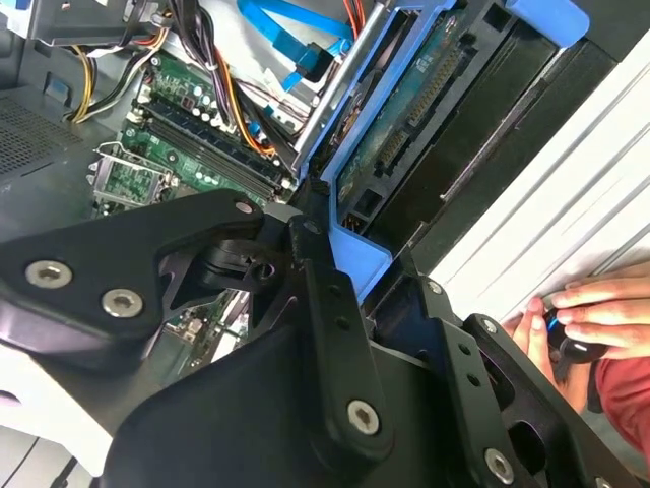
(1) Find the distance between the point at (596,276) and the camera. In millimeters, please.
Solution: I'd say 415 mm.
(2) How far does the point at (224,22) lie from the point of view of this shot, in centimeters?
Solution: That's 34.1 cm.
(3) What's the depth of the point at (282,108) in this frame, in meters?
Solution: 0.310 m or so.
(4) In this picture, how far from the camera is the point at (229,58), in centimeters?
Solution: 35.4 cm.
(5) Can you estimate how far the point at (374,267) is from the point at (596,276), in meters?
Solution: Estimated: 0.391 m.
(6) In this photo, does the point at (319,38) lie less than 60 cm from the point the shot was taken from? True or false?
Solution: true
